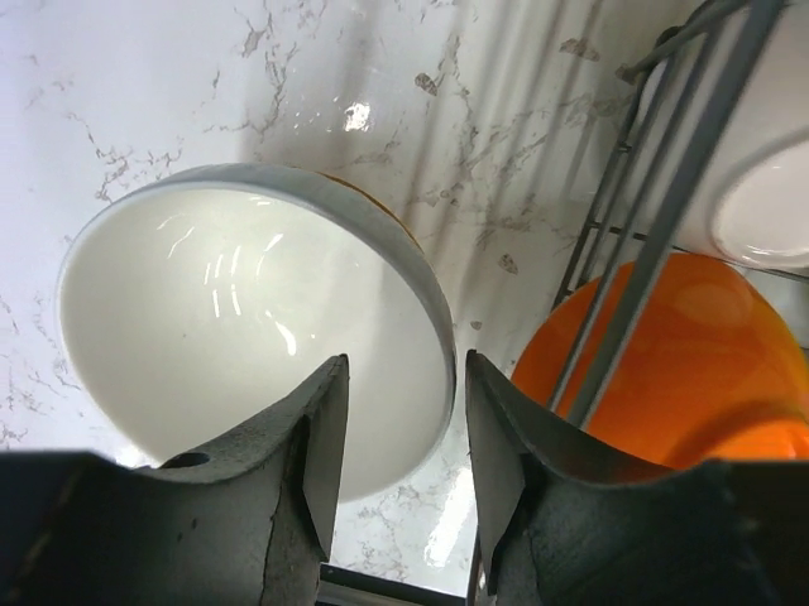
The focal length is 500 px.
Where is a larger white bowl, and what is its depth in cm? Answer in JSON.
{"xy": [161, 287], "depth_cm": 16.6}
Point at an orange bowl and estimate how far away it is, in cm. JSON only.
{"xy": [709, 381], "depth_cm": 14.6}
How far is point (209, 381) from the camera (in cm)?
18.6
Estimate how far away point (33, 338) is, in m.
0.256
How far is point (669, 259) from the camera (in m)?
0.175
